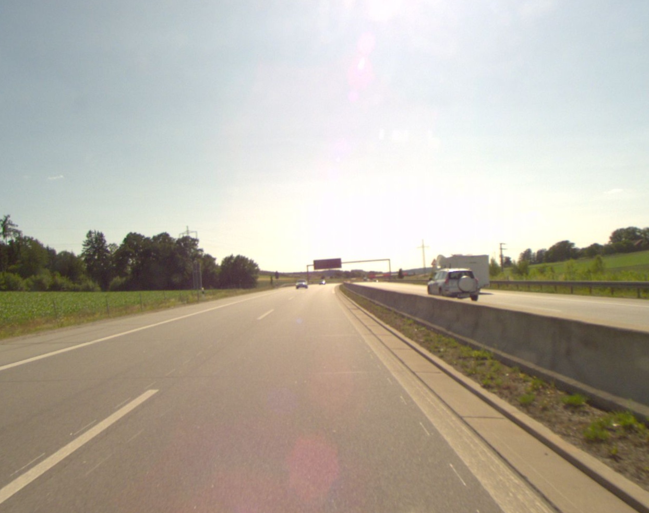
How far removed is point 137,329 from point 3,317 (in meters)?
30.5

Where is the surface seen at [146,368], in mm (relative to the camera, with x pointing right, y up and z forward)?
(-3479, -2171, 8982)

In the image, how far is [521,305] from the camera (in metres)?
21.2

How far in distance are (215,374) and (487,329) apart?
4.99 metres

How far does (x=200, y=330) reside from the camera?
15478mm

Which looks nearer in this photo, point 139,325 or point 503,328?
point 503,328

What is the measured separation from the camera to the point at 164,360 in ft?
32.6

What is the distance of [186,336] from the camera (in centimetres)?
1408

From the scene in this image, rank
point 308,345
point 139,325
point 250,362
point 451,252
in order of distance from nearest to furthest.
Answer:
point 250,362
point 308,345
point 139,325
point 451,252

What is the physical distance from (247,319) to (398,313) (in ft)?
20.2

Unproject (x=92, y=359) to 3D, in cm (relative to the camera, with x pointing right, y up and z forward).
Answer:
(-519, -230, 1027)

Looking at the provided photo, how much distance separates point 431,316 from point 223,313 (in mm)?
12895

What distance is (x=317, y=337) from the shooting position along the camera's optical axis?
1293 cm

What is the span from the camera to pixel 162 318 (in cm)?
2089

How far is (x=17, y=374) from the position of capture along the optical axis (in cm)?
868

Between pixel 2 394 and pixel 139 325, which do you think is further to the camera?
pixel 139 325

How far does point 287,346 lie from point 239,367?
271 centimetres

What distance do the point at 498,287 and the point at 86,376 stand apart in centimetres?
1533

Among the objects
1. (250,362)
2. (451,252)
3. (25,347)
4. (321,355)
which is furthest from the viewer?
(451,252)

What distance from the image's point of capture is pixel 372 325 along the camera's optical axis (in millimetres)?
16086

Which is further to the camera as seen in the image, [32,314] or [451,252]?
[32,314]

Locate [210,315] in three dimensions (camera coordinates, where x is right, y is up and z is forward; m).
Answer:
(-5.40, -2.80, 21.86)

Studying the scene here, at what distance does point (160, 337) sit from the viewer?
14.0 metres
